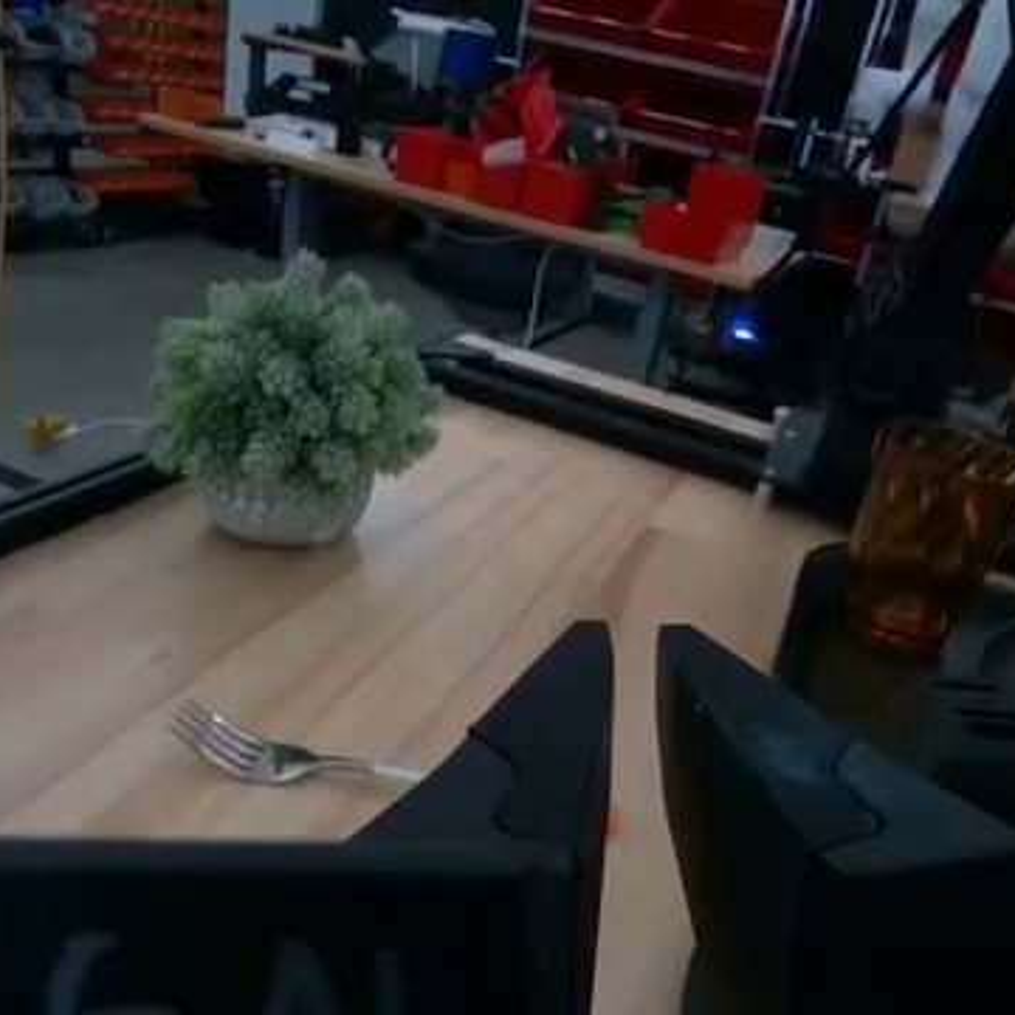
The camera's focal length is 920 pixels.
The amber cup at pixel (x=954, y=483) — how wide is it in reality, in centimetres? 7.4 centimetres.
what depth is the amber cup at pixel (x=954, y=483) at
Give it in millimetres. 476 millimetres.
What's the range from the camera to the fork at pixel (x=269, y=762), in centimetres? 35.3 centimetres.
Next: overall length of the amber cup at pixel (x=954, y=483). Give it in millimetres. 131 millimetres.
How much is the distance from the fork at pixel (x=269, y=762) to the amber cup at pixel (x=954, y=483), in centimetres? 36.0 centimetres.
